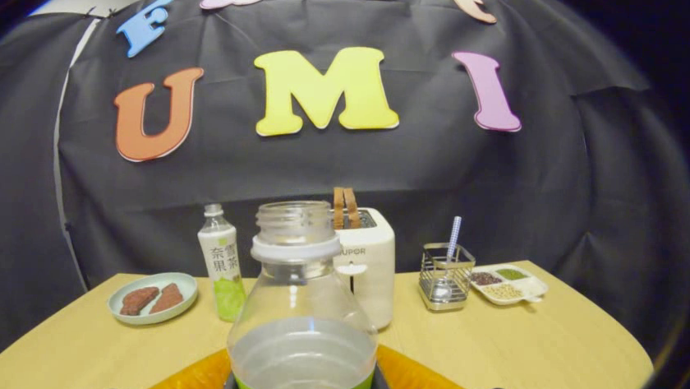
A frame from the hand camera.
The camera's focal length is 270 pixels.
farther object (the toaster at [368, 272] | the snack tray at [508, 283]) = snack tray
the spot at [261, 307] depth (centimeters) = 9
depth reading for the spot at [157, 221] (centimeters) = 57
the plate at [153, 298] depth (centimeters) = 39
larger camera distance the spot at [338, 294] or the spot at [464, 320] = spot at [464, 320]
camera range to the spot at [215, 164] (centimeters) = 58
